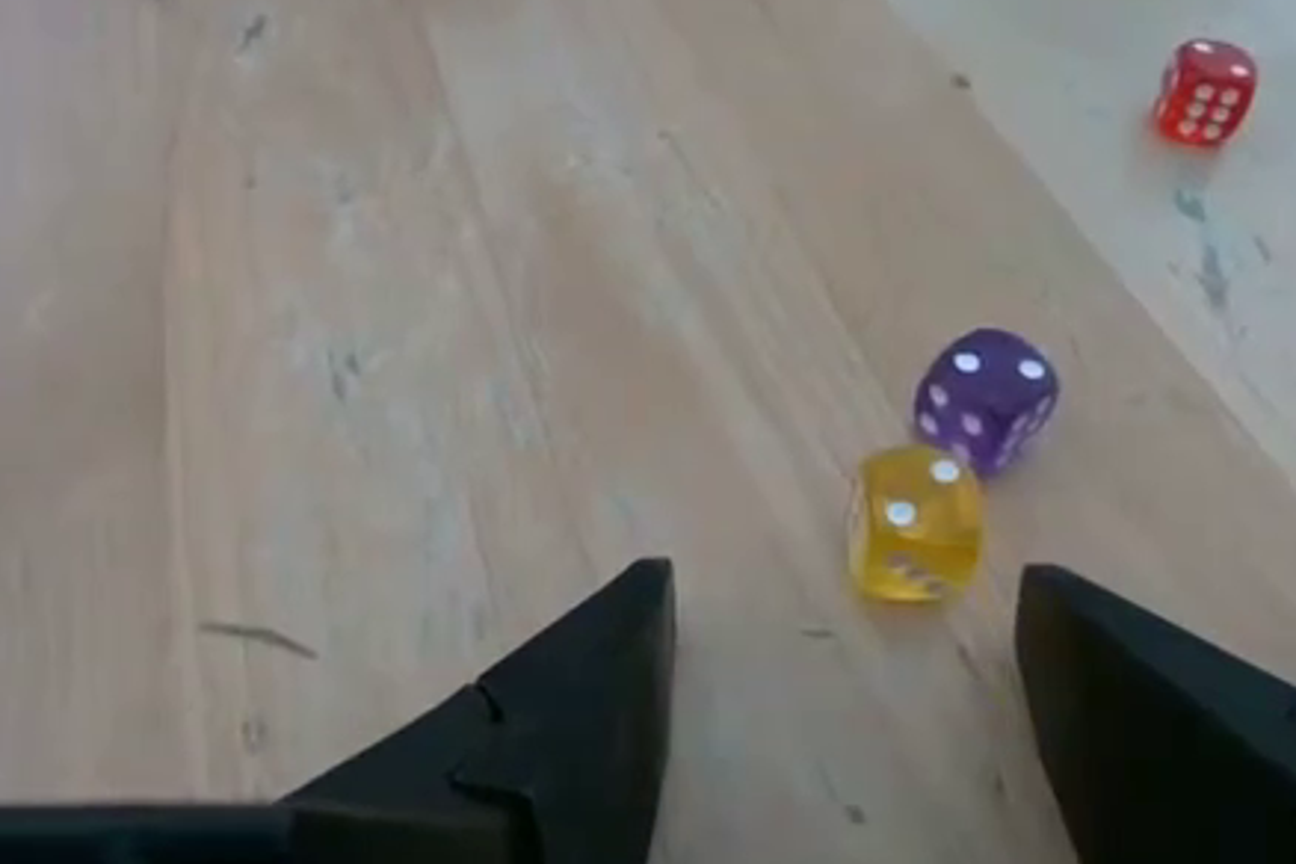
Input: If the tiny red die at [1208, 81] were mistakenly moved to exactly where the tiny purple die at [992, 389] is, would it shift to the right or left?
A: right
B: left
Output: B
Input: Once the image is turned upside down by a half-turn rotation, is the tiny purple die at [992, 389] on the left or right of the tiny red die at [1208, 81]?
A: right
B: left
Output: A
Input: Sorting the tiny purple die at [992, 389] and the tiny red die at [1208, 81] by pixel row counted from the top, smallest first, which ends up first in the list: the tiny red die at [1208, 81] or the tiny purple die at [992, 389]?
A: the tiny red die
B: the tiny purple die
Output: A
